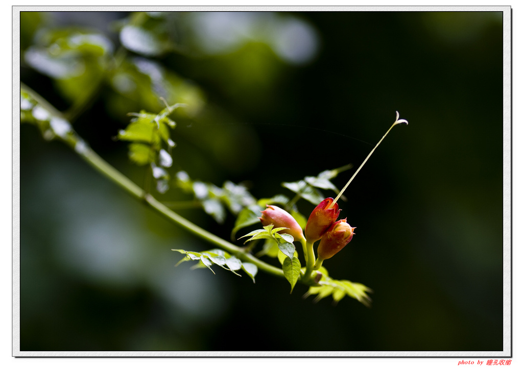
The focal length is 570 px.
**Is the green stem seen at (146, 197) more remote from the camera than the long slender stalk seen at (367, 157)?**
yes

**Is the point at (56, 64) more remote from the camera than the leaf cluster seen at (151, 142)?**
yes

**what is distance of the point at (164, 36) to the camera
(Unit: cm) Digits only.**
31.9

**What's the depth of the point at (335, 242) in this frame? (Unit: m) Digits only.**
0.203

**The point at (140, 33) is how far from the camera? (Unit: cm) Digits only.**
31.4

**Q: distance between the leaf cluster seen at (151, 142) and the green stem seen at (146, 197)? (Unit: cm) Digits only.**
2.7

